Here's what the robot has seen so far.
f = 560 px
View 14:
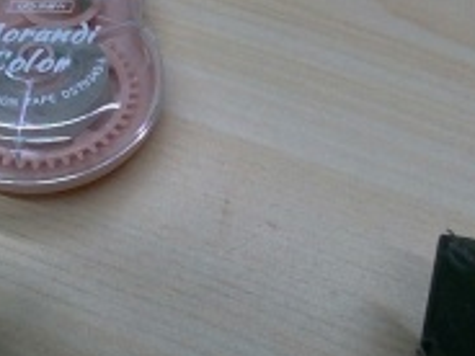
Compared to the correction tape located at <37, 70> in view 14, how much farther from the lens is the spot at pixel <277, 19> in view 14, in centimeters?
4.2

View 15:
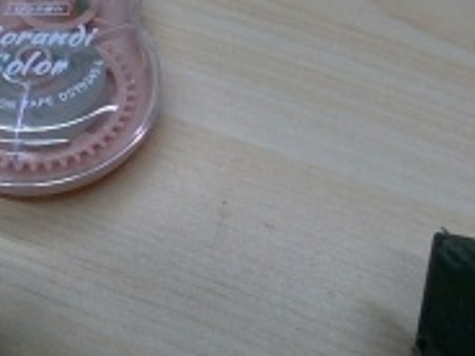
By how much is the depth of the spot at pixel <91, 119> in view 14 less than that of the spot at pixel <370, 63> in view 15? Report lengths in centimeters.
3.5

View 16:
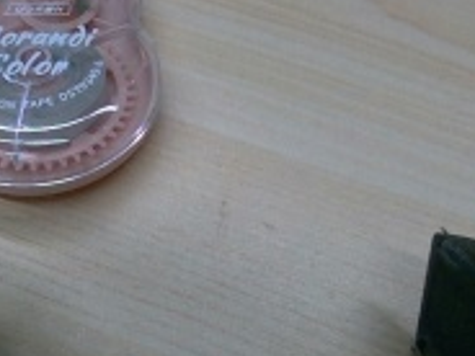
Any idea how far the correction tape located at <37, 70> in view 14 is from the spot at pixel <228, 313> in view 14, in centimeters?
6.0

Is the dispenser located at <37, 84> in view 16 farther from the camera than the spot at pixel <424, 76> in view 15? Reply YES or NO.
NO

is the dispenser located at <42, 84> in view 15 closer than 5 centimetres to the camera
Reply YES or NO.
NO

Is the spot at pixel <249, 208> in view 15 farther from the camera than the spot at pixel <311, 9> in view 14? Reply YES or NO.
NO

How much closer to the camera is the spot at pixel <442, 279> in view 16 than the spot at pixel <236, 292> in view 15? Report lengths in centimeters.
2.2

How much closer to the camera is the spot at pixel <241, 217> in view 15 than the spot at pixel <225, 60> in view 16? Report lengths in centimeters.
2.4

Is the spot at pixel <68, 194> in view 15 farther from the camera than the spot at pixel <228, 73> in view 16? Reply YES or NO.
NO

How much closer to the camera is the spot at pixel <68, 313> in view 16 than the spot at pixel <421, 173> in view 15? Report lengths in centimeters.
2.9

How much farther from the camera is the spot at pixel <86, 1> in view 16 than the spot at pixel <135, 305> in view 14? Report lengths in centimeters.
2.1

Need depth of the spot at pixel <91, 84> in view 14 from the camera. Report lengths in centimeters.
11.1

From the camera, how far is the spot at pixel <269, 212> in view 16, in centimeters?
12.0

